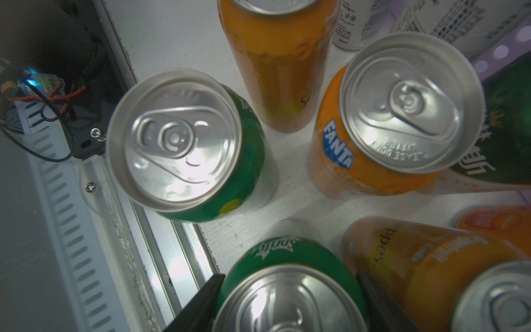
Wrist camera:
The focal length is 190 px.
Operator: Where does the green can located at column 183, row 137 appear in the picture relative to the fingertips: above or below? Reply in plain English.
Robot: In the picture, the green can located at column 183, row 137 is above the fingertips.
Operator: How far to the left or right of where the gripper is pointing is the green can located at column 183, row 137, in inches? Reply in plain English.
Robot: Taken left-right from the claw, the green can located at column 183, row 137 is located 1.6 inches left.
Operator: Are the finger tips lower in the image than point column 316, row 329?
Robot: No.
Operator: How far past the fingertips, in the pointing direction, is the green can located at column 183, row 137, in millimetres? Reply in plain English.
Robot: Moving straight along its axis, the tool tip reaches the level of the green can located at column 183, row 137 after 8 millimetres.
